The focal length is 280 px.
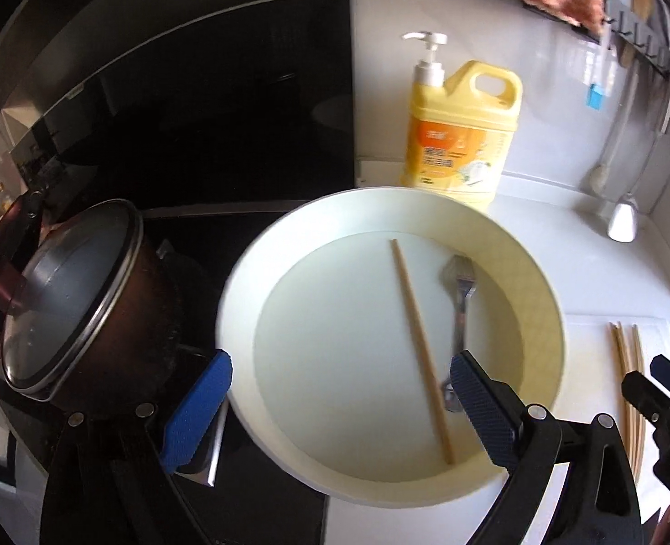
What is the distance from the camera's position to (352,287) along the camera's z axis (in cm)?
27.7

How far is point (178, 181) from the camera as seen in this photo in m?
0.379

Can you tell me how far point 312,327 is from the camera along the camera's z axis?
9.94 inches

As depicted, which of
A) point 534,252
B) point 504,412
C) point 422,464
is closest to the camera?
point 504,412

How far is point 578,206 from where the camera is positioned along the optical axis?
0.378m

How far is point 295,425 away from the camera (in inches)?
7.76

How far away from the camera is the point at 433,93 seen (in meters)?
0.247

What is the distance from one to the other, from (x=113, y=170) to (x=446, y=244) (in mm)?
551

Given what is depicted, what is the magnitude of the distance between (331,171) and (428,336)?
0.784 ft

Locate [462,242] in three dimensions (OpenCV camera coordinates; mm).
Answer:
(143, -34, 289)

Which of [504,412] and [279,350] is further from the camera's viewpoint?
[279,350]

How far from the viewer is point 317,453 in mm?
182

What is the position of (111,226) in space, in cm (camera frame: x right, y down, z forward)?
(-16.9, -3.5, 16.0)

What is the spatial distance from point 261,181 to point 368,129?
0.176 meters

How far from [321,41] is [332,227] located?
0.689ft

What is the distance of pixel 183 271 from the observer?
0.277 meters

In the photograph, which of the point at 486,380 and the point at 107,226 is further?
the point at 107,226

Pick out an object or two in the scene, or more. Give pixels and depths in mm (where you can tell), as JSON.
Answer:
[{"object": "glass lid", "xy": [68, 298]}, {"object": "dark-handled fork", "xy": [460, 298], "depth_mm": 254}, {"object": "white round basin", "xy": [542, 298], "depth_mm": 204}]
